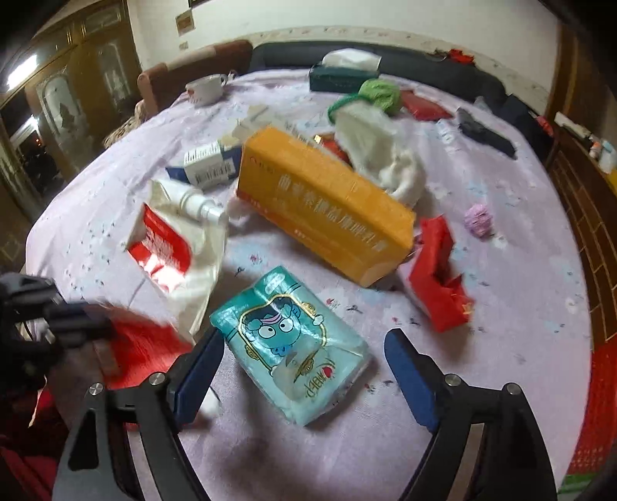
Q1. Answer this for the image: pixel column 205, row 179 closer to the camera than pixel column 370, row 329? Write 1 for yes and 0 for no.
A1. 0

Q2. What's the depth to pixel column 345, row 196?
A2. 11.2 centimeters.

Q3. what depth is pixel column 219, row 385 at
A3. 11.8 centimeters.

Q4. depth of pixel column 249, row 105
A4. 37.4 centimeters.

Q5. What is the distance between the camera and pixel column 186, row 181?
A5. 20.4 centimeters.

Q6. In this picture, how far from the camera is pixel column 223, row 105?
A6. 39.3 centimeters.

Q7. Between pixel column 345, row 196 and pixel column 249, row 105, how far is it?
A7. 40.3 centimeters.

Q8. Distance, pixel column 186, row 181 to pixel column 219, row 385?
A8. 18.9 centimeters.

